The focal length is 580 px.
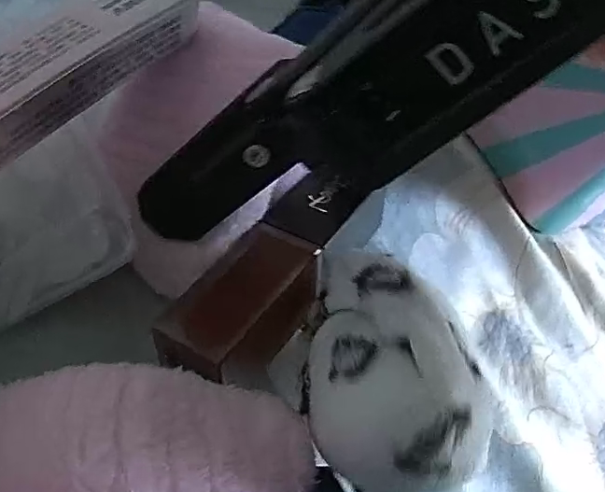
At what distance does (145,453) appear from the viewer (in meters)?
0.098

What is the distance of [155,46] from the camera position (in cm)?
13.5

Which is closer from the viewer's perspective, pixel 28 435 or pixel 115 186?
pixel 28 435

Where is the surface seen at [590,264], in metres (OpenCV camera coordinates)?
(0.144, 0.002, 0.259)

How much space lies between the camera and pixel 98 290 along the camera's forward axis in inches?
6.39

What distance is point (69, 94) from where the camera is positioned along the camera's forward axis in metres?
0.117

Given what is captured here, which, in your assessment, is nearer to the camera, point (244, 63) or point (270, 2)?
point (244, 63)

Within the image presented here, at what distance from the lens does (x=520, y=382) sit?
0.202 m

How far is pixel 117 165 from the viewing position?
14.8 cm

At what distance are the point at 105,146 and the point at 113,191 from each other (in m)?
0.013

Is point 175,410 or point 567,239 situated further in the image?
point 567,239

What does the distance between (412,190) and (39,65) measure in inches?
6.22

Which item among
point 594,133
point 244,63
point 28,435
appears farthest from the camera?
point 594,133

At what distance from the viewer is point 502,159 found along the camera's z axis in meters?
0.255

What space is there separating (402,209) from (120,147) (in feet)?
0.383

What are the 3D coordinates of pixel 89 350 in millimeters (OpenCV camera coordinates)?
(-59, 29, 150)

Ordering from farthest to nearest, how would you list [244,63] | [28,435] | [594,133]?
[594,133]
[244,63]
[28,435]

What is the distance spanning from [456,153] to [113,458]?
213mm

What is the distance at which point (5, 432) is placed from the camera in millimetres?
95

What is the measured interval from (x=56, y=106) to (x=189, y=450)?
0.078 m

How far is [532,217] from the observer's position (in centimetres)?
25.2

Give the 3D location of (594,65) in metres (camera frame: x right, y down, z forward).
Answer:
(0.123, -0.077, 0.206)
